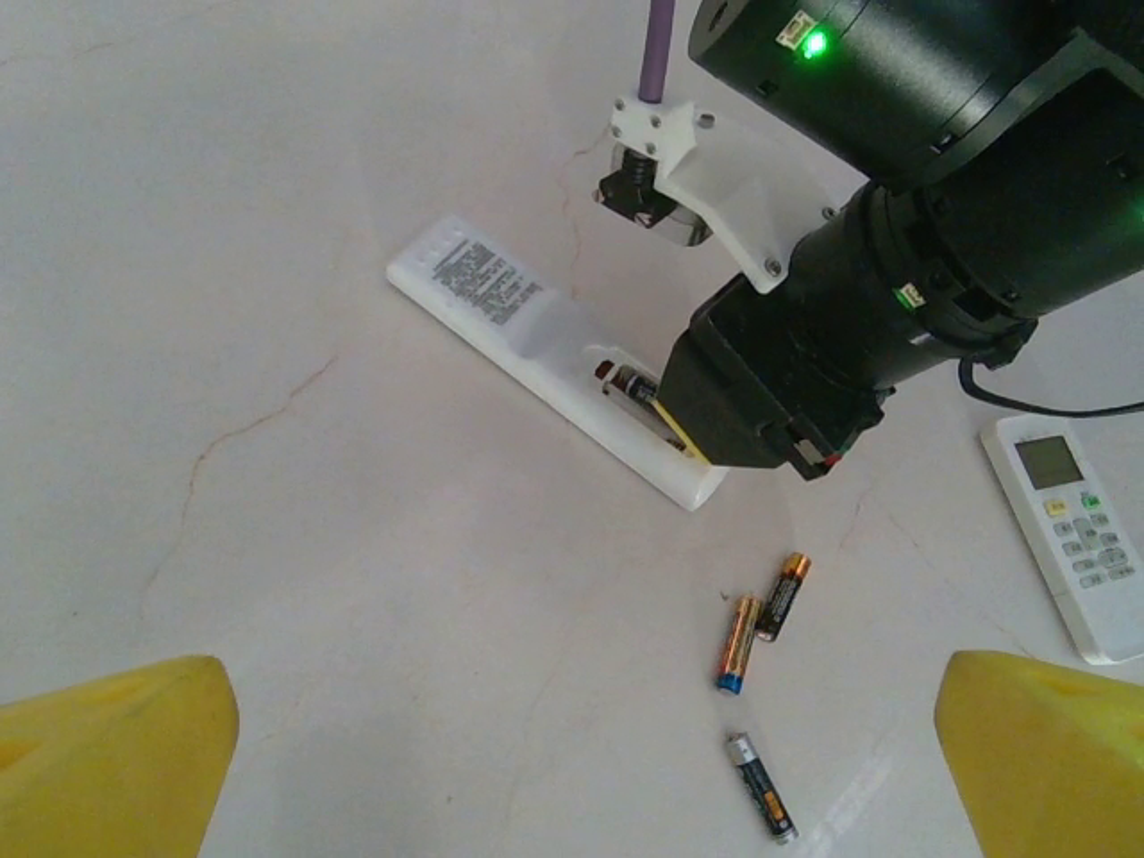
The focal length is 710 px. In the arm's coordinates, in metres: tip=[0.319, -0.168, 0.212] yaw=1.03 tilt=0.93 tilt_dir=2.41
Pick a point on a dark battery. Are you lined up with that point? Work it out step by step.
Dark battery: at (796, 567)
Going straight down, the gripper lands at: (456, 742)
Gap right in the picture ≈ 0.147 m
Gap up in the picture ≈ 0.073 m
Picture right, in the arm's axes = (cos(yaw), sin(yaw)) = (cos(1.03), sin(1.03)) = (0.515, 0.857)
Picture up, in the arm's axes = (-sin(yaw), cos(yaw)) = (-0.857, 0.515)
Move = gap right × picture right + gap up × picture up = 0.147 × (0.515, 0.857) + 0.073 × (-0.857, 0.515) = (0.013, 0.164) m
Target = tip + move = (0.319, -0.168) + (0.013, 0.164) = (0.332, -0.004) m
Distance to move = √(0.013² + 0.164²) = 0.165 m
Lined up (within 0.02 m)? 0.165 ≥ 0.02, so no
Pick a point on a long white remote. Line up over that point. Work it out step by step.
Long white remote: at (1085, 555)
Going straight down, the gripper lands at: (456, 742)
Gap right in the picture ≈ 0.310 m
Gap up in the picture ≈ 0.087 m
Picture right, in the arm's axes = (cos(yaw), sin(yaw)) = (cos(1.03), sin(1.03)) = (0.515, 0.857)
Picture up, in the arm's axes = (-sin(yaw), cos(yaw)) = (-0.857, 0.515)
Move = gap right × picture right + gap up × picture up = 0.310 × (0.515, 0.857) + 0.087 × (-0.857, 0.515) = (0.085, 0.310) m
Target = tip + move = (0.319, -0.168) + (0.085, 0.310) = (0.404, 0.142) m
Distance to move = √(0.085² + 0.310²) = 0.321 m
Already lined up (within 0.02 m)? 0.321 ≥ 0.02, so no
